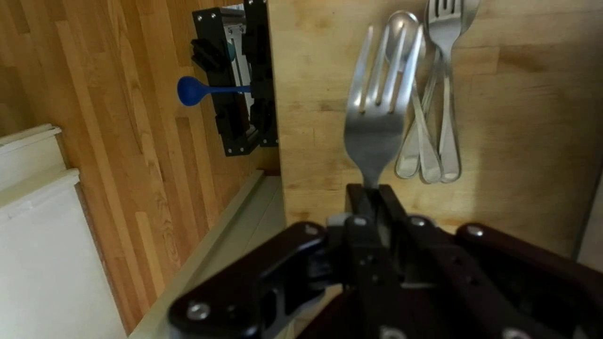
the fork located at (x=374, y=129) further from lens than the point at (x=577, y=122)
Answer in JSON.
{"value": false}
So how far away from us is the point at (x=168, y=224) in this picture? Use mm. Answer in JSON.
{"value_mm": 1562}
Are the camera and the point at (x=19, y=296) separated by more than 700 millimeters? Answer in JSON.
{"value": true}
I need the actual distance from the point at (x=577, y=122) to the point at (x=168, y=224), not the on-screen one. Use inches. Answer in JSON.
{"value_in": 60.7}
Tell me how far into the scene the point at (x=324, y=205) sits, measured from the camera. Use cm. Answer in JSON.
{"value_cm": 38.7}
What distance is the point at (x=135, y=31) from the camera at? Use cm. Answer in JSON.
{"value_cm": 124.3}
